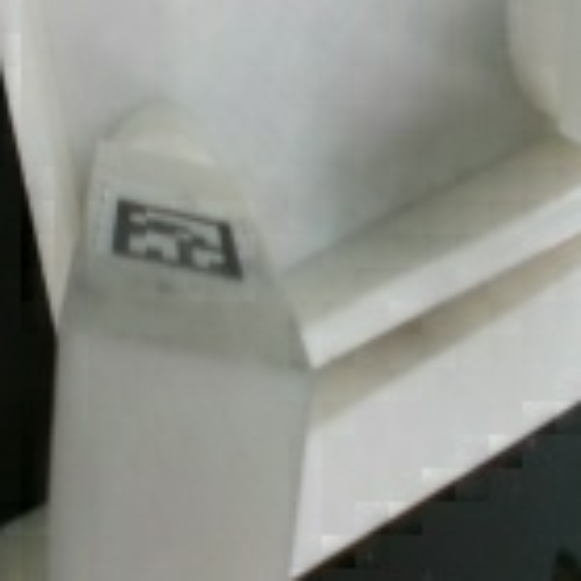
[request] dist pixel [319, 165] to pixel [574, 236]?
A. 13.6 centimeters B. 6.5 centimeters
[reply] B
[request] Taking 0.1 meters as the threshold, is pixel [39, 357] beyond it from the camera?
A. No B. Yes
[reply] B
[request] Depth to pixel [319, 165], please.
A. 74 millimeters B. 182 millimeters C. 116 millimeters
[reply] B
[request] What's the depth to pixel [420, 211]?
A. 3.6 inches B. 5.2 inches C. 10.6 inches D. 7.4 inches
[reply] D
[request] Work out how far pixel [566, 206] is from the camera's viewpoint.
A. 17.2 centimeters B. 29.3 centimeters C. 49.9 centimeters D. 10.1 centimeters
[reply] A
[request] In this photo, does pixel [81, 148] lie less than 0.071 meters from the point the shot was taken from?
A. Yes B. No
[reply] B
